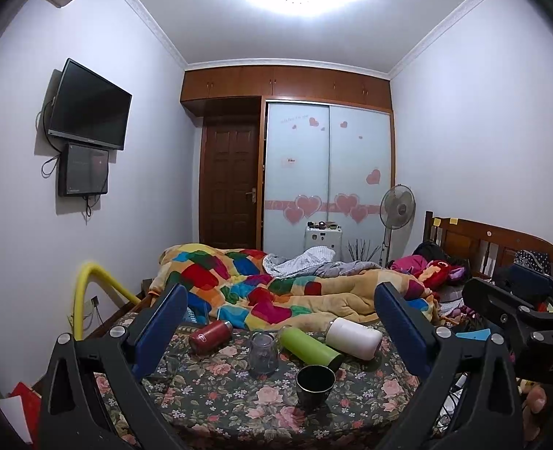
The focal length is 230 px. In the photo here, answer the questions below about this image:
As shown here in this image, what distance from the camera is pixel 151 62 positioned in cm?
140.5

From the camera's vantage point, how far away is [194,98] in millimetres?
2219

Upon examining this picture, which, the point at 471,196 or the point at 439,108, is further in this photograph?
the point at 439,108

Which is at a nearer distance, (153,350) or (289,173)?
(153,350)

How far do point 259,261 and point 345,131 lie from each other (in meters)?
1.787

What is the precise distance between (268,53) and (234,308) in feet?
8.200

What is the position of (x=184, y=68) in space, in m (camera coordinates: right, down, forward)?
(-1.142, -1.907, 2.103)

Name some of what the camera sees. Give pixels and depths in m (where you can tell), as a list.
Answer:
- patchwork quilt [243,281]: 1.145 m
- smaller screen [83,170]
- TV [88,105]
- dark wooden door [229,182]: 3.001 m
- fan [396,210]: 1.859 m
- wooden headboard [488,244]

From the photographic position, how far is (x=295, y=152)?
234.2cm

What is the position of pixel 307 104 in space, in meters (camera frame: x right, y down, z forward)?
(0.341, -1.347, 2.251)

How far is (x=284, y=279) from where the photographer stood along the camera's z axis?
113.7cm

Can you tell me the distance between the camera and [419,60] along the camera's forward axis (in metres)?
1.412

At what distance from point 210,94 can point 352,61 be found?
1.698m

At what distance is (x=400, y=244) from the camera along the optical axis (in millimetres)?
2189

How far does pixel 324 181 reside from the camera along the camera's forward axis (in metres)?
2.374

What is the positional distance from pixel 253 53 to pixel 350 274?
2.436 metres

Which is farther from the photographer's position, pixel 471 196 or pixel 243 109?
pixel 243 109

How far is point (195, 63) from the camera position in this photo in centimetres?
208.5
